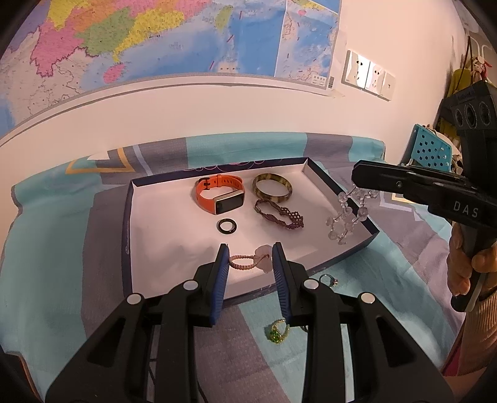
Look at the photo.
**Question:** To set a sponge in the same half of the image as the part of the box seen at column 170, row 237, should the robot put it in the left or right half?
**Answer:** left

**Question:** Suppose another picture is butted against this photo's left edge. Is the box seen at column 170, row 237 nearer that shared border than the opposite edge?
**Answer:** yes

